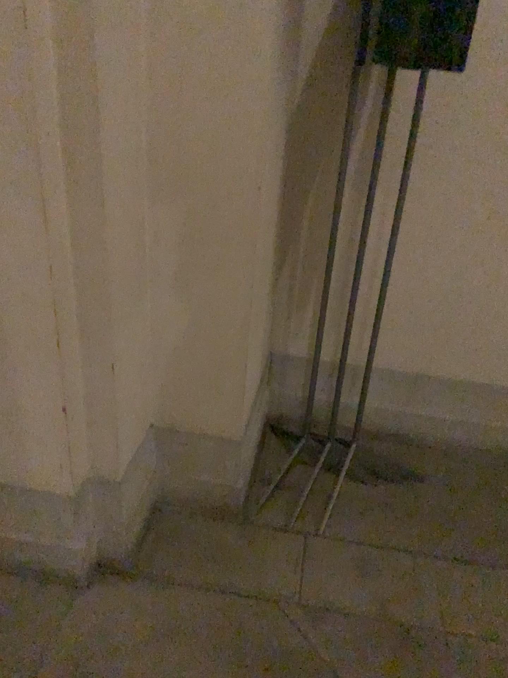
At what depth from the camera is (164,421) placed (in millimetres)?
1771

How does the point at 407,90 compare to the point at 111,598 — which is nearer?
the point at 111,598

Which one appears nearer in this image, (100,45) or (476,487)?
(100,45)

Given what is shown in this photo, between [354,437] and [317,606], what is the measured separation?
653 millimetres

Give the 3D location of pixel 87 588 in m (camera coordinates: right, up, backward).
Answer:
(-0.49, -0.75, -1.65)

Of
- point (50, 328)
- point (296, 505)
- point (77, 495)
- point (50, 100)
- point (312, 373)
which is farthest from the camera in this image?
point (312, 373)

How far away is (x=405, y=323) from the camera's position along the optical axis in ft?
7.03

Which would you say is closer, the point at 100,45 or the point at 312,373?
the point at 100,45

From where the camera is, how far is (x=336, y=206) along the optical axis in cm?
197

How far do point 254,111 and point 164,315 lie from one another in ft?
1.96

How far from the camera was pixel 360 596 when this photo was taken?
1.70m

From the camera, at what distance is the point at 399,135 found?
6.06ft

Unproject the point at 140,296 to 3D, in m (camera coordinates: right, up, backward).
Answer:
(-0.31, 0.10, -1.55)

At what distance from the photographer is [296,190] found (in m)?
1.98

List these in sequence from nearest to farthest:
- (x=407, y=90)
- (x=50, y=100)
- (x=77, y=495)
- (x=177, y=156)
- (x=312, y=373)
(x=50, y=100) → (x=177, y=156) → (x=77, y=495) → (x=407, y=90) → (x=312, y=373)

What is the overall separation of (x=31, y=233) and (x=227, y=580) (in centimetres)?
117

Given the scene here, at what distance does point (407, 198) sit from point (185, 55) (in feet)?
3.14

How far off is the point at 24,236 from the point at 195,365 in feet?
2.15

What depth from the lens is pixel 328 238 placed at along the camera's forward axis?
2.04 m

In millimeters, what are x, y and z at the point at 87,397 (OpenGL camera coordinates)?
(-414, -164, -1400)

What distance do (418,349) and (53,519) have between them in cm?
142

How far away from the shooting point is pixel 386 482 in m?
2.14

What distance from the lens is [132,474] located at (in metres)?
1.72
